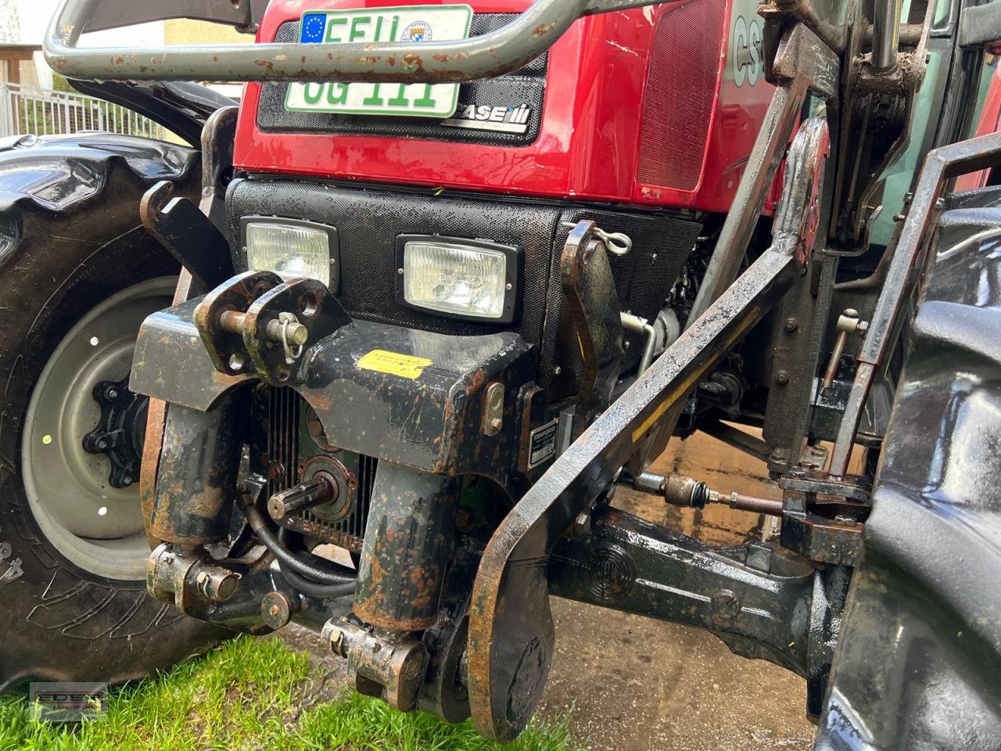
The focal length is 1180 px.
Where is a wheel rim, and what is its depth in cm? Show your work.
Position in the image: (63, 429)
Edge pixels: (78, 565), (108, 297)
Span in the image = √((108 - 78)² + (565 - 297)²) = 270 px
Real span ≈ 56.5 cm
Depth = focal length · real span / span in the image = 1180 · 56.5 / 270 = 246.9 cm
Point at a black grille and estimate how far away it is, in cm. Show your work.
Position in the image: (475, 222)
Edge pixels: (231, 218), (675, 274)
Span in the image = √((675 - 231)² + (274 - 218)²) = 448 px
Real span ≈ 78.3 cm
Depth = focal length · real span / span in the image = 1180 · 78.3 / 448 = 206.2 cm
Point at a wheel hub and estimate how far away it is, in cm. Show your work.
Position in the image: (118, 429)
Edge pixels: (116, 381), (121, 486)
Span in the image = √((121 - 116)² + (486 - 381)²) = 105 px
Real span ≈ 22.6 cm
Depth = focal length · real span / span in the image = 1180 · 22.6 / 105 = 254.0 cm
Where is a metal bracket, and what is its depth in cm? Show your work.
Position in the image: (589, 478)
Edge pixels: (474, 718), (819, 132)
Span in the image = √((819 - 474)² + (718 - 132)²) = 680 px
Real span ≈ 103.3 cm
Depth = focal length · real span / span in the image = 1180 · 103.3 / 680 = 179.3 cm
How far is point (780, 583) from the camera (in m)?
1.901
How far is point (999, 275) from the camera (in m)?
1.538
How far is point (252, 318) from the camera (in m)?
1.810
